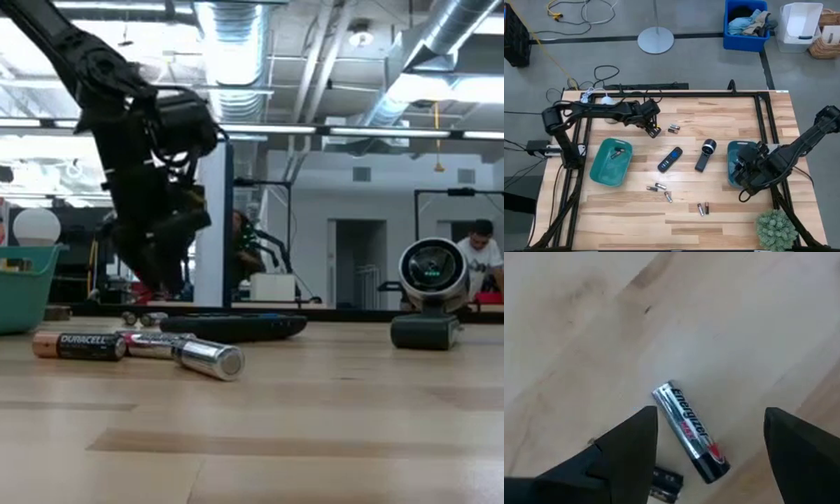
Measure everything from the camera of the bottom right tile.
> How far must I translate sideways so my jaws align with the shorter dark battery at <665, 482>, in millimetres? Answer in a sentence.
Centering the tool tip on the shorter dark battery at <665, 482> calls for a sideways translation of 20 millimetres left.
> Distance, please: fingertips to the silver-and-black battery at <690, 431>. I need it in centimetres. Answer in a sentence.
From the fingertips, the distance to the silver-and-black battery at <690, 431> comes to 2.9 centimetres.
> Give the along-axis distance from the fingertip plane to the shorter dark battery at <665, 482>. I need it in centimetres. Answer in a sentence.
The axial distance from the jaws to the shorter dark battery at <665, 482> is 1.4 centimetres.
